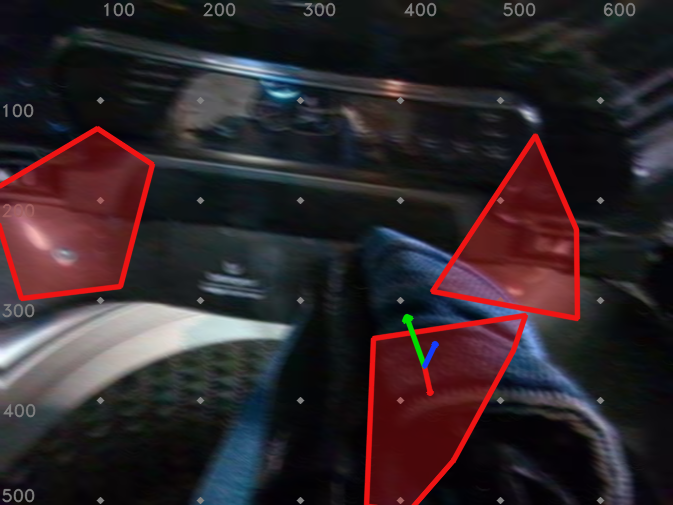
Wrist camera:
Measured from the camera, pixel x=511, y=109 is 8.8 inches away.
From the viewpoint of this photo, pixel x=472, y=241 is 11.4 inches away.
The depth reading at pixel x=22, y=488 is 12.2 inches.
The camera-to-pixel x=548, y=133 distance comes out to 9.3 inches.
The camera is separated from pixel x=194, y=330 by 14.6 inches.
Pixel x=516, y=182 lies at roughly 10.3 inches from the camera.
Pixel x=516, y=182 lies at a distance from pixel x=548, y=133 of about 1.4 inches.
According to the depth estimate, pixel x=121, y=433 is 14.6 inches from the camera.
